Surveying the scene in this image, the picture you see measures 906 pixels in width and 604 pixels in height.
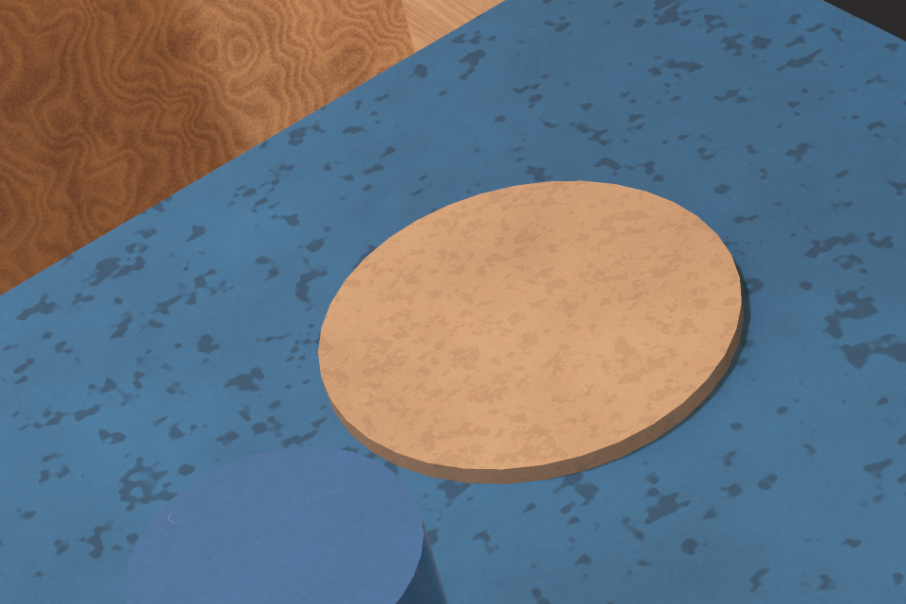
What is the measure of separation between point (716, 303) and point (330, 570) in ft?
0.81

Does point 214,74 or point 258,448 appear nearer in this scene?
point 258,448

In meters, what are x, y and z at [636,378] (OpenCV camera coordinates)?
(0.036, 0.015, 0.443)

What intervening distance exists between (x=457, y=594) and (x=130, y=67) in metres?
0.35

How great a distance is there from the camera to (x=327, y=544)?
0.22 m

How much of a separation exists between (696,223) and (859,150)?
4.2cm

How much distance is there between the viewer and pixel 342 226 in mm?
505

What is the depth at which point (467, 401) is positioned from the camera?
448 mm

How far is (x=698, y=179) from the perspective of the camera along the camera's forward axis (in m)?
0.49

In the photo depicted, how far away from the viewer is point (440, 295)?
47.4 cm

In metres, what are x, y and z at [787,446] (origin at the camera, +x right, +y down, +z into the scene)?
(0.063, 0.027, 0.427)

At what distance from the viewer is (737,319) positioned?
450 millimetres

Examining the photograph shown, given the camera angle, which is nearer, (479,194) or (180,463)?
(180,463)

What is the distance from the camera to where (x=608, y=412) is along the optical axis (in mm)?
437

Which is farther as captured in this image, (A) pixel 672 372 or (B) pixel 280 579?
(A) pixel 672 372

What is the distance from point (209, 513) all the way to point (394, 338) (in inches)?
9.42

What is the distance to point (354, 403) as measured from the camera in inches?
17.86
